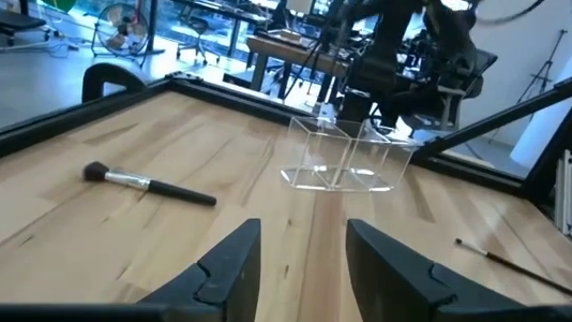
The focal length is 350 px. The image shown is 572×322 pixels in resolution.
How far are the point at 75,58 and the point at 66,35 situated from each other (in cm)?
49.8

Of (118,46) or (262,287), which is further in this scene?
(118,46)

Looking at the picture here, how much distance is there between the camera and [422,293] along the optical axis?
0.063 metres

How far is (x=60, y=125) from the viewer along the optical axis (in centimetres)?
42.2

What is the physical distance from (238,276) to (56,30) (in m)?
4.681

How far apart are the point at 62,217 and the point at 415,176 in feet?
1.751

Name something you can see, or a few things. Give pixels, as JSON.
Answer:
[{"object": "clear container", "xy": [346, 156]}]

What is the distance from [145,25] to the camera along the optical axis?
3.931 m

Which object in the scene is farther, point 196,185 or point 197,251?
point 196,185

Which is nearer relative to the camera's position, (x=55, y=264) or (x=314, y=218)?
(x=55, y=264)

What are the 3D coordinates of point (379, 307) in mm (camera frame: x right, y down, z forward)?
(22, 35, 81)

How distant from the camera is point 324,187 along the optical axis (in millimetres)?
483

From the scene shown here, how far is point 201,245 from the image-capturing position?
31.1cm

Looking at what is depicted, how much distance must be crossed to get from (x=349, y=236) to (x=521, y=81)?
5.146 meters

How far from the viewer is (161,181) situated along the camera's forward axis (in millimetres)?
388

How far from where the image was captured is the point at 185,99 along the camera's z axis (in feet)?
2.194

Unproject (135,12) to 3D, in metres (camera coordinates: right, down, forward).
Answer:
(-1.686, -1.659, 3.880)

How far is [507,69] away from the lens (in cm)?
427.7
